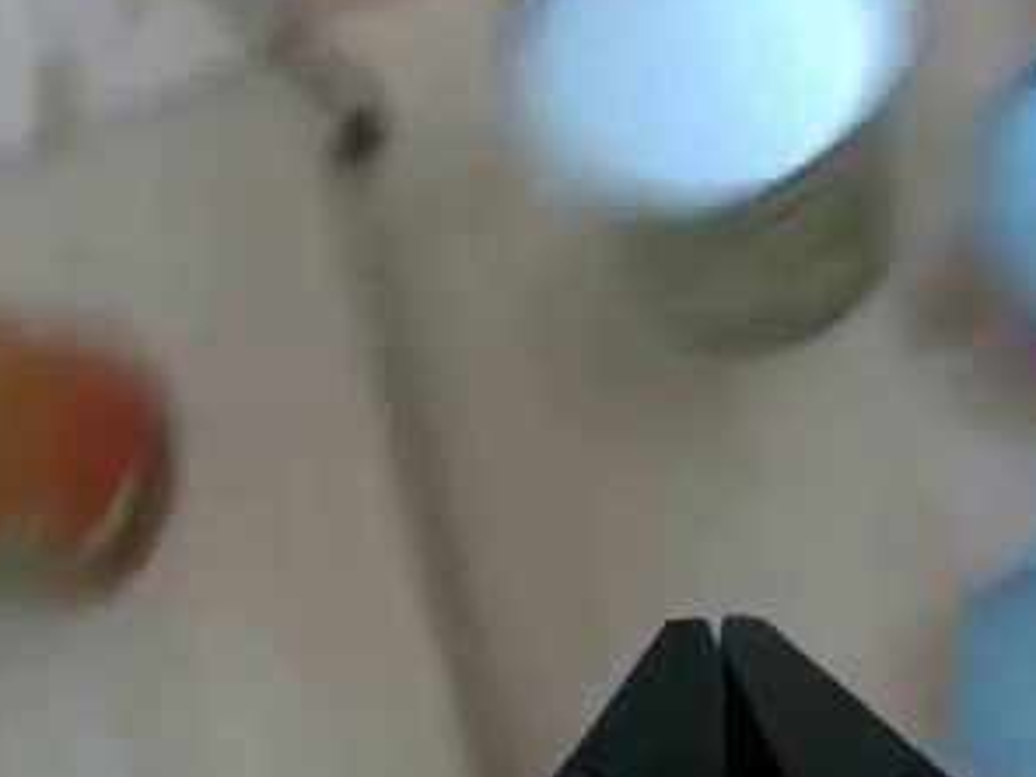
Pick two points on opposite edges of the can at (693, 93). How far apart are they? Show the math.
Real size ≈ 6.8 cm
Endpoints: (511, 71), (886, 118)
Size in the image = √((886 - 511)² + (118 - 71)²) = 378 px
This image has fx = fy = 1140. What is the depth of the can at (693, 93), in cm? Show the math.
Depth = focal length × real size / size in the image = 1140 × 6.8 / 378 = 20.5 cm
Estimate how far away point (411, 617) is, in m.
0.247
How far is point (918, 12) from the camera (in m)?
0.284
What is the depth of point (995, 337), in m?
0.268
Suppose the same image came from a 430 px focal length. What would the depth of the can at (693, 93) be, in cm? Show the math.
Depth = focal length × real size / size in the image = 430 × 6.8 / 378 = 7.7 cm
